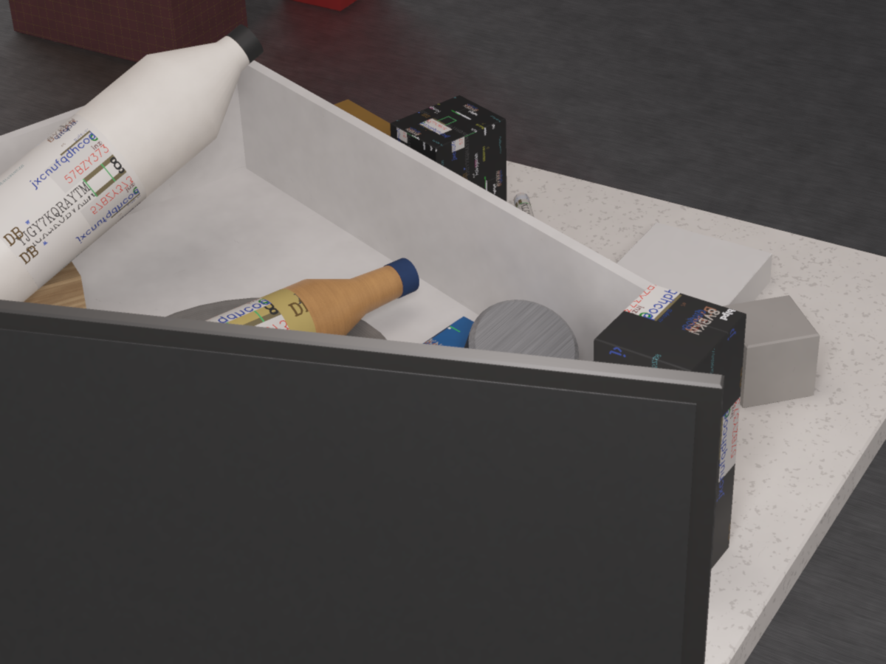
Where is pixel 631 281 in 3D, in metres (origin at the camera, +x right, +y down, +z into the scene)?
(0.140, -0.037, 1.338)

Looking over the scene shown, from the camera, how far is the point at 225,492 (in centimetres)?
73.3

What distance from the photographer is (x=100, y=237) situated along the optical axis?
1.64m

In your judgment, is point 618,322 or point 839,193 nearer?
point 618,322

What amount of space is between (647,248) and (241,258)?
0.36m

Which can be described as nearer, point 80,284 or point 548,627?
point 548,627

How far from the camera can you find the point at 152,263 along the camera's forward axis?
160.4 cm

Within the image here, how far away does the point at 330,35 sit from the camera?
142.29 inches

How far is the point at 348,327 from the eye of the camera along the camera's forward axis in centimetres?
145.0

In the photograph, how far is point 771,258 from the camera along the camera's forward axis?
1.54m

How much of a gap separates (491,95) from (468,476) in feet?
8.93

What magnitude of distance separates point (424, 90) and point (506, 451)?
275.9 cm

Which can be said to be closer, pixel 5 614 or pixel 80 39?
pixel 5 614

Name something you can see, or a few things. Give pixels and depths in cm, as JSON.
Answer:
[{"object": "bottle", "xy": [113, 156], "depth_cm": 142.4}]

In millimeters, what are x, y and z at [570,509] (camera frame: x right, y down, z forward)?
(49, 68, 697)

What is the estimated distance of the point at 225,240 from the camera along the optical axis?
64.25 inches

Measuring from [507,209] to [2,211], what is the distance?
1.292ft

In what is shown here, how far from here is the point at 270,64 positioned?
351.3 cm
